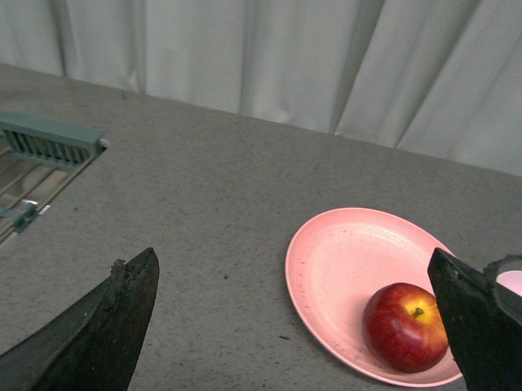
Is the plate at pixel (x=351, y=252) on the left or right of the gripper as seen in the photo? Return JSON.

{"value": "right"}

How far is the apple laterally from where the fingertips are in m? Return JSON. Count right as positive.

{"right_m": 0.114}

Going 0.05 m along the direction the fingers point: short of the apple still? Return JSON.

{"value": true}

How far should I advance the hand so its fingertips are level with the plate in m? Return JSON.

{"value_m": 0.255}

